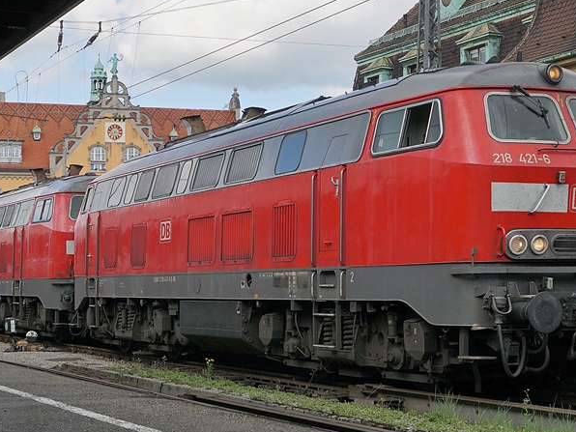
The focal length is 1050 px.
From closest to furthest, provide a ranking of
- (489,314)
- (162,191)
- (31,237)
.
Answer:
1. (489,314)
2. (162,191)
3. (31,237)

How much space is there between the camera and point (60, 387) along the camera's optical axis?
13245 mm

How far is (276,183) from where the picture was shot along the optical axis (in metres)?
13.7

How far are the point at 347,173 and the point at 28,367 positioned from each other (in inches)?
276

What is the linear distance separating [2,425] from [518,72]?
646cm

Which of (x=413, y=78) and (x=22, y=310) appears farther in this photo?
(x=22, y=310)

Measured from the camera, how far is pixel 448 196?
10.6m

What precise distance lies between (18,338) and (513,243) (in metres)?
17.4

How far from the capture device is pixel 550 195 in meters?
10.9

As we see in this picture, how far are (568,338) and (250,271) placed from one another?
182 inches

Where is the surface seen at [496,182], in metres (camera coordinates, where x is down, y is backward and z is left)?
(-0.34, -10.59, -2.08)

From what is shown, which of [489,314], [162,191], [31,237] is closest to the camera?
[489,314]

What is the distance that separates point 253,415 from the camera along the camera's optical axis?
10680mm

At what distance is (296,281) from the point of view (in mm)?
13114

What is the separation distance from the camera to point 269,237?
1379cm

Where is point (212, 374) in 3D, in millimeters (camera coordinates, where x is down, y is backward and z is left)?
(2223, -14817, 1070)

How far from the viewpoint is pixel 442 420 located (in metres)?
9.92

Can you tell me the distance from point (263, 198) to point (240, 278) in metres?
1.25

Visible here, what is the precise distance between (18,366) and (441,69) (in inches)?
344

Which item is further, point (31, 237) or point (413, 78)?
point (31, 237)

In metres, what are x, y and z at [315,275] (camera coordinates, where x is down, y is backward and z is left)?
(0.72, -12.70, -0.33)

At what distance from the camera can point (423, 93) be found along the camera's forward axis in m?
11.3
